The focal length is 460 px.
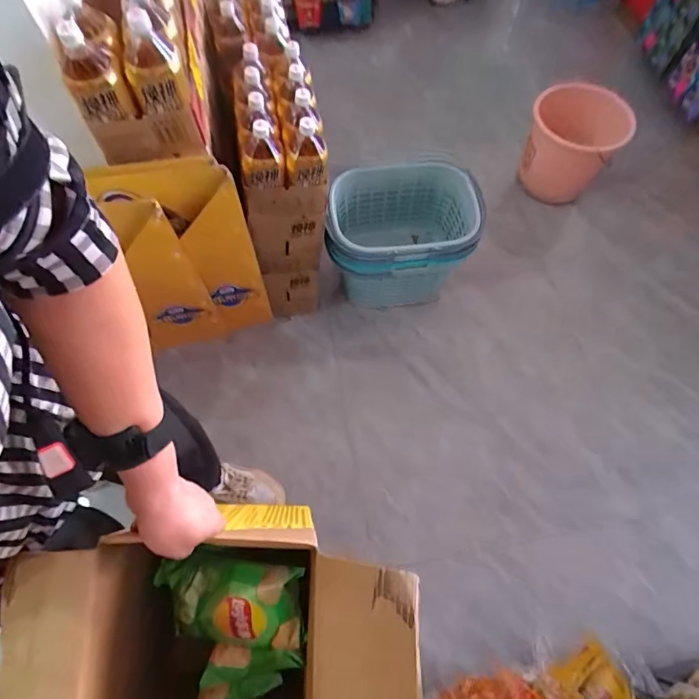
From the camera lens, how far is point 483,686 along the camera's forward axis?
0.87m

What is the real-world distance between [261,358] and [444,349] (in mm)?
535

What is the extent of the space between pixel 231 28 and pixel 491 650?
157.0 centimetres

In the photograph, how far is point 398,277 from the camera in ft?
4.16

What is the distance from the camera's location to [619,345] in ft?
4.43

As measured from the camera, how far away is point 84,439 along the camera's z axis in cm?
36.6

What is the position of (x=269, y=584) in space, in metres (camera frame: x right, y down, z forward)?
(-0.099, 0.290, 0.567)

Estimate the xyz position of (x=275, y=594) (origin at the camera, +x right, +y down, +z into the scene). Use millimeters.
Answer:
(-91, 300, 564)

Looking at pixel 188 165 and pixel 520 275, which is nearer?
pixel 188 165

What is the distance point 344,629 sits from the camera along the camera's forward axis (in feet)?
1.46

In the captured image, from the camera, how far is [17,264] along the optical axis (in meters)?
0.26

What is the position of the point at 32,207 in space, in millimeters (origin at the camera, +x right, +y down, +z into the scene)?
(-171, -77, 248)

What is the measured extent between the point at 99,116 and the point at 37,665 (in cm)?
75.2

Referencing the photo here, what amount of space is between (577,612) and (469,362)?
0.69 metres

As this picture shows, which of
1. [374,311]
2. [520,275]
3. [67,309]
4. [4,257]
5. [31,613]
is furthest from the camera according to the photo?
[520,275]

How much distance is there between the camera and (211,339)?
137.3 cm

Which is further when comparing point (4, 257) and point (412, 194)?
point (412, 194)

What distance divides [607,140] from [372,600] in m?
1.62

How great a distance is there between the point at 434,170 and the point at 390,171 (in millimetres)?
122

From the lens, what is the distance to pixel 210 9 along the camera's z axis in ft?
3.54

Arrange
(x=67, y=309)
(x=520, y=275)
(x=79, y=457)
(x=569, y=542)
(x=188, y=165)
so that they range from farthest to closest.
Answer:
(x=520, y=275), (x=569, y=542), (x=188, y=165), (x=79, y=457), (x=67, y=309)

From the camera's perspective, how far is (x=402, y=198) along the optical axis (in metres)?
1.37

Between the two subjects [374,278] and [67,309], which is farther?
[374,278]
